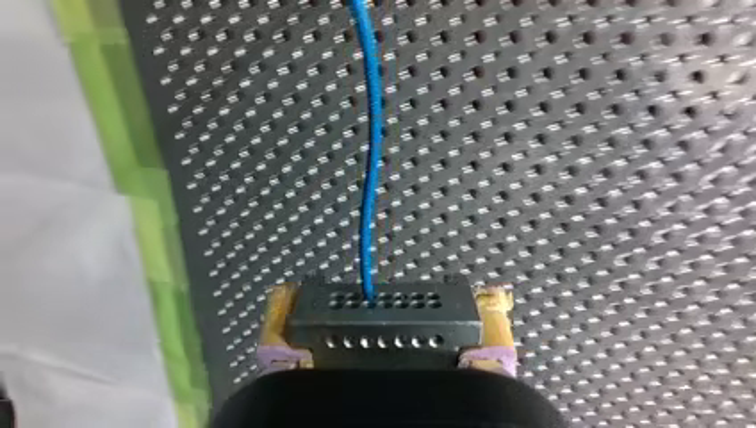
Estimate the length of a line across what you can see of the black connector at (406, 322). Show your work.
Actual span: about 4.1 cm
Opposite edges: (286, 322), (480, 322)
Span in the image = 480 - 286 = 194 px
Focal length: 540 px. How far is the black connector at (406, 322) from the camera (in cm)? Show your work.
Depth = focal length * actual span / span in the image = 540 * 4.1 / 194 = 11.4 cm
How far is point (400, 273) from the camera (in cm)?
40.8
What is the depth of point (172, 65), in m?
0.37
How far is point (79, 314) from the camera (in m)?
0.53
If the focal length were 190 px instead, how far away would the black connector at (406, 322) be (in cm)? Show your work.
Depth = focal length * actual span / span in the image = 190 * 4.1 / 194 = 4.0 cm
